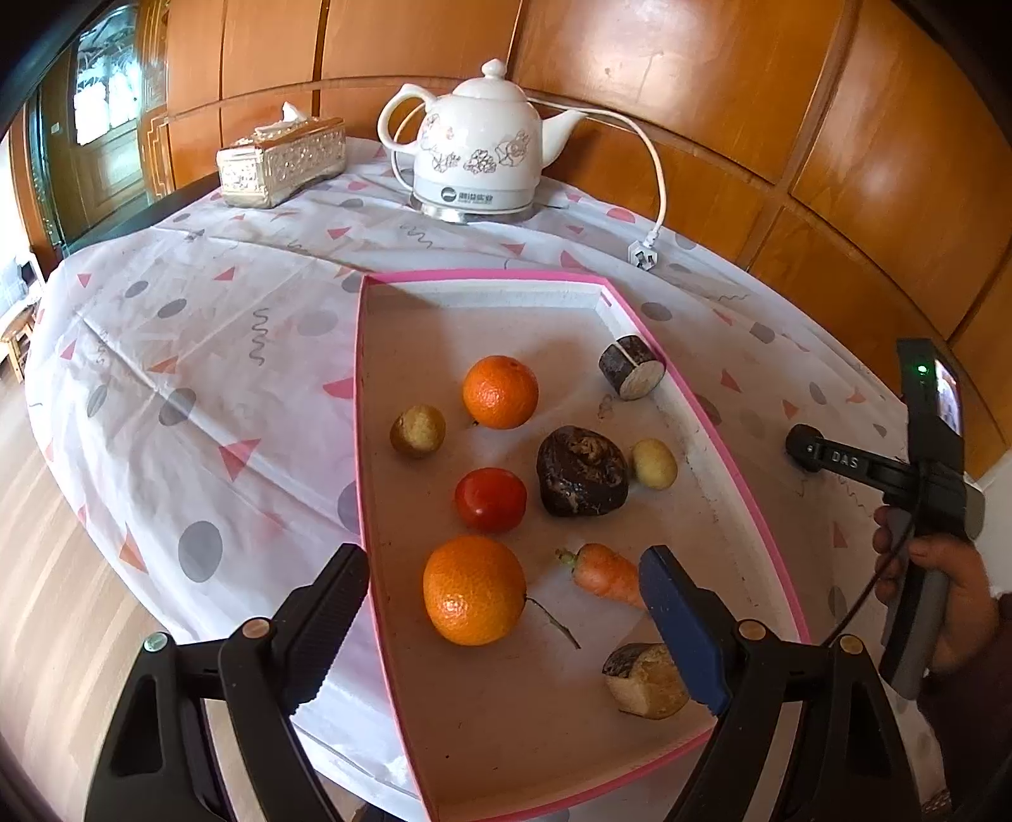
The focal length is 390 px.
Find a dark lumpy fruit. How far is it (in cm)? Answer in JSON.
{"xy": [582, 472], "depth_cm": 16.9}
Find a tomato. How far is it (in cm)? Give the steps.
Location: (491, 500)
Edge pixels: (453, 497), (526, 504)
Apparent span = sqrt((526 - 453)^2 + (504 - 497)^2) = 73 px
True span: about 3.1 cm
Distance from the camera = focal length * true span / apparent span = 390 * 3.1 / 73 = 16.6 cm
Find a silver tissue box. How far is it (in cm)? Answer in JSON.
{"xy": [282, 163], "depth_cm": 33.8}
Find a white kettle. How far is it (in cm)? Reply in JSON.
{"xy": [478, 168], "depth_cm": 32.2}
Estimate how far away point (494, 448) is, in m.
0.199
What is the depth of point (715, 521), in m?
0.194
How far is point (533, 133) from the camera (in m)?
0.312
